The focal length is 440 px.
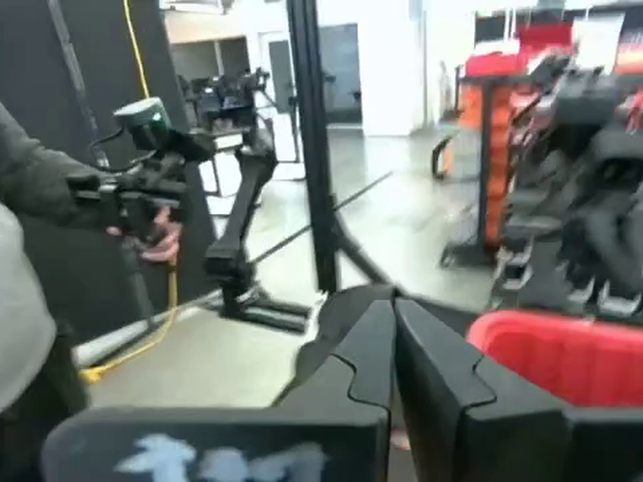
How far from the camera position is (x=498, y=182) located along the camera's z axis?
239.6cm

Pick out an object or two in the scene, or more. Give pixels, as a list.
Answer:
- grey sleeve (36,172)

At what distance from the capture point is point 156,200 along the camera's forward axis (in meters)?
0.588

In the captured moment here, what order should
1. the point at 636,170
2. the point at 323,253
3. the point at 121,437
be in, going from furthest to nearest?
the point at 323,253, the point at 636,170, the point at 121,437

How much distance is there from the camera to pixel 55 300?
219.9 centimetres

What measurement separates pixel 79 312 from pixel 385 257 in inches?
71.68

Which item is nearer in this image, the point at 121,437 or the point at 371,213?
the point at 121,437

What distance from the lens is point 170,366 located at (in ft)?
7.108

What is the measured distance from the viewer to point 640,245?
371 millimetres

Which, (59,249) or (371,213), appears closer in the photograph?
(59,249)

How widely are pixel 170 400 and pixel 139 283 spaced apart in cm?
84.2

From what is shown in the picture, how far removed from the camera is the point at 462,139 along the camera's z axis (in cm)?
260.1

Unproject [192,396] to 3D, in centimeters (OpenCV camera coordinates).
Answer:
(-55.9, 68.0, 192.0)

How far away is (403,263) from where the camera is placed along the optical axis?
284.1 centimetres

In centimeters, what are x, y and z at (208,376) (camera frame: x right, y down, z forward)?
(-52.2, 63.2, 204.7)

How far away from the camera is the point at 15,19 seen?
1.795m

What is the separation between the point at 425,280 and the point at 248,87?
277.3 centimetres

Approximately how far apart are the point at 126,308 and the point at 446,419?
8.740ft
